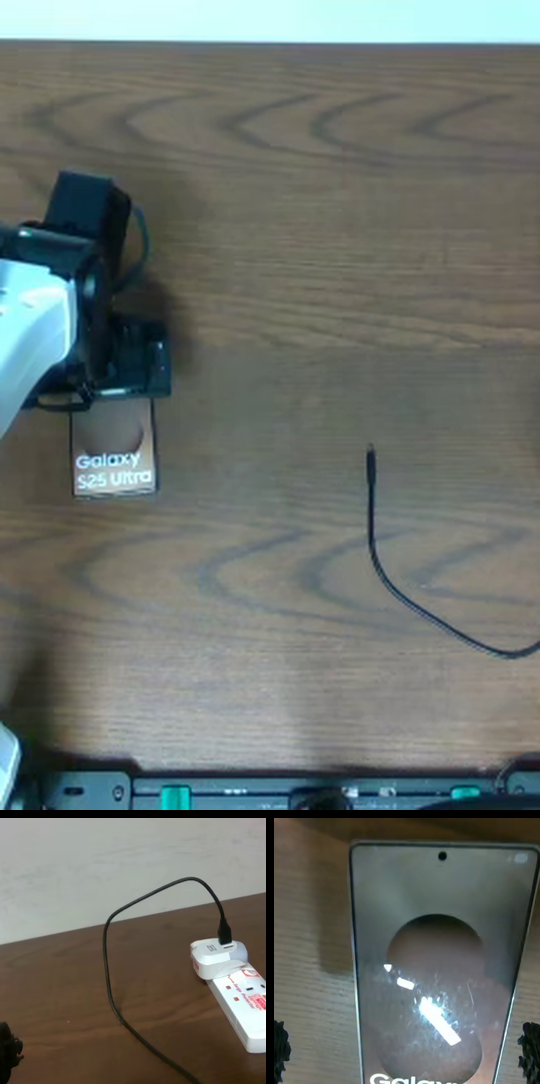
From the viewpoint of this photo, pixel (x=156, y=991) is 14.9 in away.
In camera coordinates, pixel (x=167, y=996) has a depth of 14.3 in.
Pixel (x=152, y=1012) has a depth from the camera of 13.5 in.
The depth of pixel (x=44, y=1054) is 12.4 in.
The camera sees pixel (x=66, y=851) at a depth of 20.9 in.
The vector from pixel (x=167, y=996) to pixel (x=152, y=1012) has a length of 1.4 in.
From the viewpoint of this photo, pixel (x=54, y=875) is 21.7 in away.
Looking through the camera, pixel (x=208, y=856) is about 21.9 in away.
